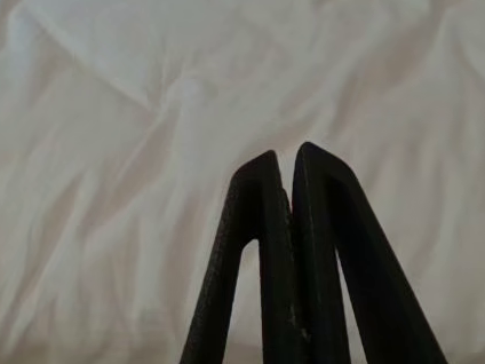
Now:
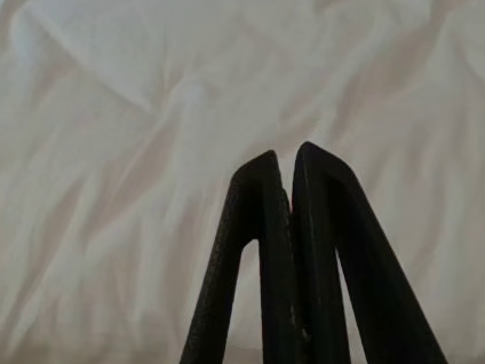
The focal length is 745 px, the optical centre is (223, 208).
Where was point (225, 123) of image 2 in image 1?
[224, 119]
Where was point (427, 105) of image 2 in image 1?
[425, 101]
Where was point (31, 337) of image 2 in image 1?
[29, 334]
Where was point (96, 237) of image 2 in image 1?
[94, 234]
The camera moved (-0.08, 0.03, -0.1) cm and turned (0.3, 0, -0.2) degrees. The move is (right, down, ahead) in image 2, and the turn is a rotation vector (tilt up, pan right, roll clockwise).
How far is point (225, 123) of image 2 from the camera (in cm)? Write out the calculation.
In image 1: (224, 119)
Lens distortion: small
With the camera's turn undone = (224, 119) rotated by (-0.3, 0, 0.2) degrees = (224, 123)
Shift in x = 224 - 225 = -1 px, too small to triangulate
Depth by eye ~ 42.8 cm
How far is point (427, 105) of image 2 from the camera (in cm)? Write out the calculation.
In image 1: (425, 101)
Lens distortion: small
With the camera's turn undone = (425, 101) rotated by (-0.3, 0, 0.2) degrees = (425, 106)
Shift in x = 425 - 427 = -2 px, too small to triangulate
Depth by eye ~ 43.2 cm
